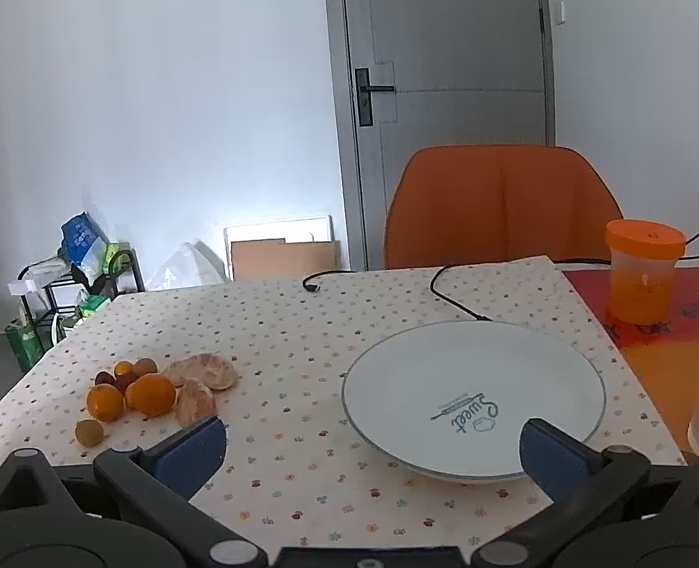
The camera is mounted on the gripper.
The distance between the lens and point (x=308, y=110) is 1.7m.
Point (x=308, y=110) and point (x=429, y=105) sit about 0.5m from each other.
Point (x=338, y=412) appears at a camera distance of 0.4m.
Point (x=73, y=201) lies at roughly 1.9m from the camera.
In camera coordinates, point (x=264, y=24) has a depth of 1.6m.
